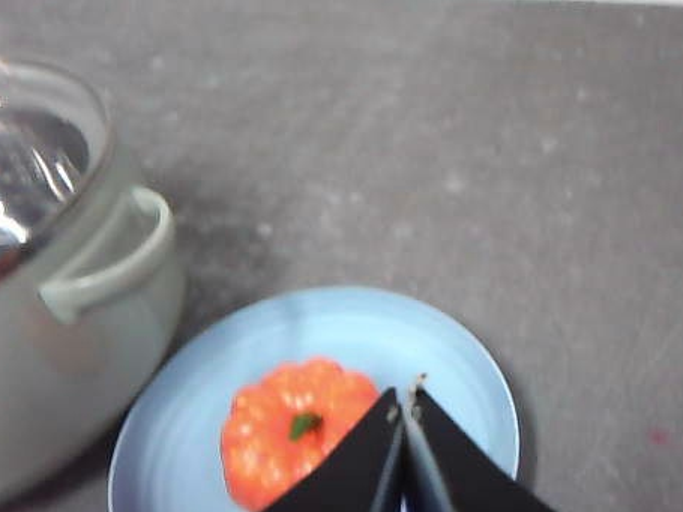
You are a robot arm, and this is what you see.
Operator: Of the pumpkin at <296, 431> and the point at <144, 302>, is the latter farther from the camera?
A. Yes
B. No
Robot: A
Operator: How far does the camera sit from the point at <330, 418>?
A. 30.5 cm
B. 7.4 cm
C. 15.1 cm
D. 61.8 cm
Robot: A
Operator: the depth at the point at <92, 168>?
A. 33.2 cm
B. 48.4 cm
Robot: A
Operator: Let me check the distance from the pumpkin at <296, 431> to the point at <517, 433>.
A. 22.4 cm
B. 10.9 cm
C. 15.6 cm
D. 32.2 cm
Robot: B
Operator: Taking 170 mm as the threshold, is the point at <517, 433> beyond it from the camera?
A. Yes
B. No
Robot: A
